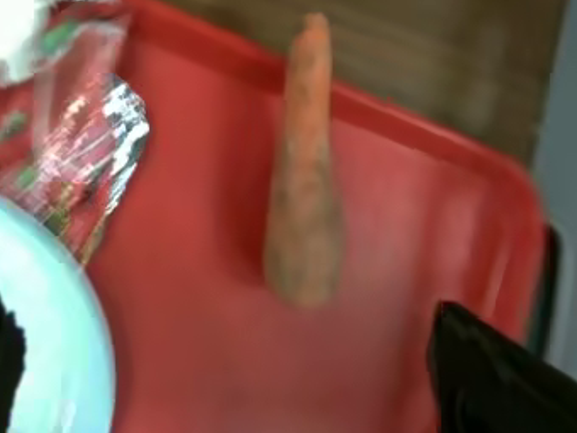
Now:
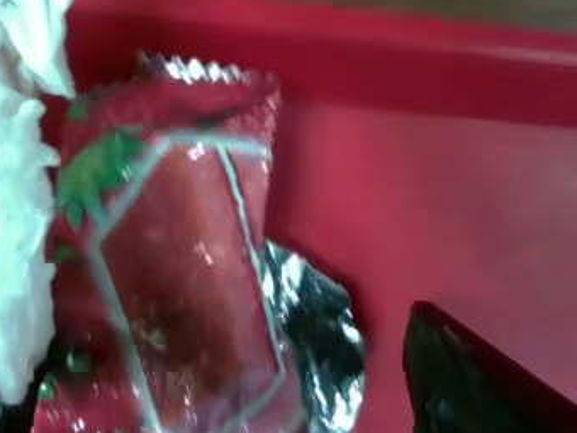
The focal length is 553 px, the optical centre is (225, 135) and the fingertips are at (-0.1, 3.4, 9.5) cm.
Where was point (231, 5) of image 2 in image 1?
out of view
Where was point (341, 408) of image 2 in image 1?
[127, 164]
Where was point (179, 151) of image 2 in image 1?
[90, 29]
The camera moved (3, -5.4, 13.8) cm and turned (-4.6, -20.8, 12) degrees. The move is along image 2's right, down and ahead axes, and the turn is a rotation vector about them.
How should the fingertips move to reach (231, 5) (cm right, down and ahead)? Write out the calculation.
Same point in image 1: out of view, so can't triangulate
Depth ≈ 8.8 cm
Right of the camera = (x - centre x) * depth / focal length = (231 - 225) * 8.8 / 553 = 0.1 cm
Down from the camera = (y - centre y) * depth / focal length = (5 - 135) * 8.8 / 553 = -2.1 cm
Offset = (right, down, depth) - fingertips = (0.1, -2.1, 8.8) - (-0.1, 3.4, 9.5) = (0.2, -5.5, -0.7) cm
Between the fingers? no
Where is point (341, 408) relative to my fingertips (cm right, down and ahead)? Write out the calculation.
Same point in image 1: (127, 164)
Lens distortion: small
With the camera's turn undone = (127, 164) rotated by (4.6, 20.8, -12) degrees = (332, 118)
Parallax in y = 118 - 408 = -290 px
Pixels from centre = 118 - 135 = -17 px
Depth = (focal length * move down - pixels from centre * move ahead) / parallax = (553 * (-5.4) - (-17) * 13.8) / (-290) = (-2986.2 - (-234.6)) / (-290) = -2751.6 / (-290) = 9.5 cm
Right of the camera = (x - centre x) * depth / focal length = (341 - 225) * 9.5 / 553 = 2.0 cm
Down from the camera = (y - centre y) * depth / focal length = (408 - 135) * 9.5 / 553 = 4.7 cm
Offset = (right, down, depth) - fingertips = (2.0, 4.7, 9.5) - (-0.1, 3.4, 9.5) = (2.1, 1.3, 0.0) cm
Between the fingers? maybe
